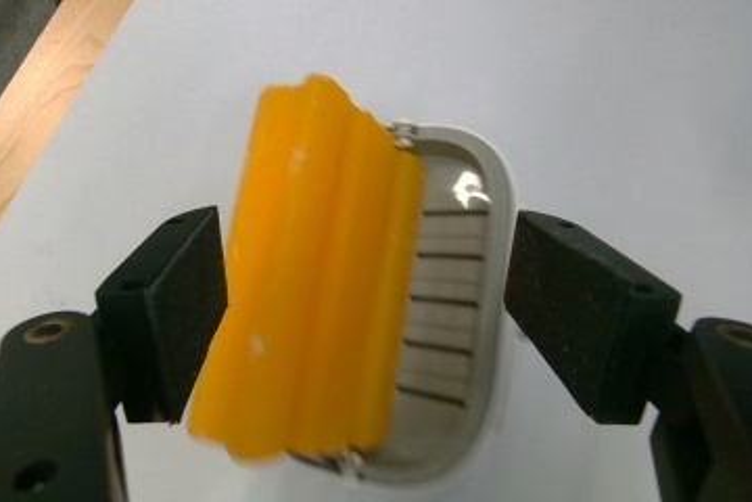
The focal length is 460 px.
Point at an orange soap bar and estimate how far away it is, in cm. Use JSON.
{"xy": [295, 385], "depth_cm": 14.0}
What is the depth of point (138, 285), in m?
0.074
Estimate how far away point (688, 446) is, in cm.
6.6
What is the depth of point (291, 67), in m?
0.240
